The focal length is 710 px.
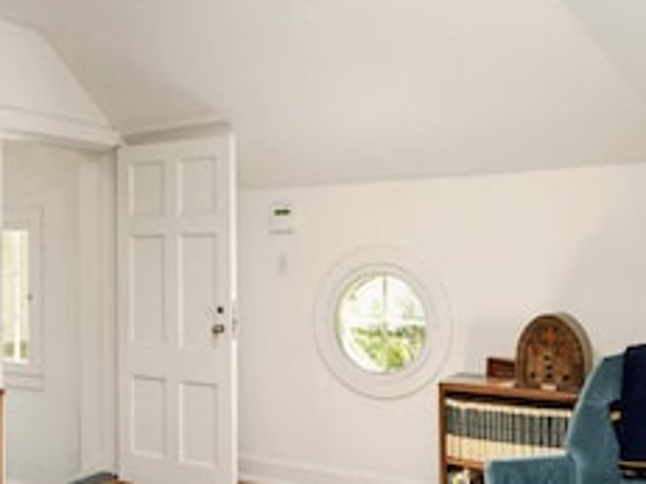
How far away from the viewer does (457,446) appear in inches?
129

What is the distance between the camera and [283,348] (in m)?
4.12

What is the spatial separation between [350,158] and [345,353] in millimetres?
1084

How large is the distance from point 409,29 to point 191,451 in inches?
95.5

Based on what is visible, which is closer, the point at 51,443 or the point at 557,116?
the point at 557,116

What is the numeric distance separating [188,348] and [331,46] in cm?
176

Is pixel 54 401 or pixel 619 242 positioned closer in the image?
pixel 619 242

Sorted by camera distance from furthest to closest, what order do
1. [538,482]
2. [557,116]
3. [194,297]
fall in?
1. [194,297]
2. [557,116]
3. [538,482]

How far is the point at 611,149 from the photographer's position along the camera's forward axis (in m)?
3.26

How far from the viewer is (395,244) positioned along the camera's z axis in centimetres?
383

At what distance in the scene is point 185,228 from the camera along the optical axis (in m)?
3.80

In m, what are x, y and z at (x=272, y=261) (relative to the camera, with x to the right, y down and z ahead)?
(-0.31, 0.12, 4.16)

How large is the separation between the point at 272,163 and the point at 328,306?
86 cm

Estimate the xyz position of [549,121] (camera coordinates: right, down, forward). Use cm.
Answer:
(99, -53, 320)

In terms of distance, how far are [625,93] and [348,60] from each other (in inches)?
45.6

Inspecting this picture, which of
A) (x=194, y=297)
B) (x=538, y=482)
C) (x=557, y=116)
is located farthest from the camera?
(x=194, y=297)

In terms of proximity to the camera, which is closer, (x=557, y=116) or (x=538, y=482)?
(x=538, y=482)

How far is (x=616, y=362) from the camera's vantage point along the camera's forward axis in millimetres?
2785

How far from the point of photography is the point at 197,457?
12.4 ft

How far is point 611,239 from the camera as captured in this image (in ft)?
11.0

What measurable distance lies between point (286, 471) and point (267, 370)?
58 centimetres

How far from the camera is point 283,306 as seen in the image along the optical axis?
4.12m

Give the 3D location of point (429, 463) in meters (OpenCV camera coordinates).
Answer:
(0.54, 1.14, 3.67)
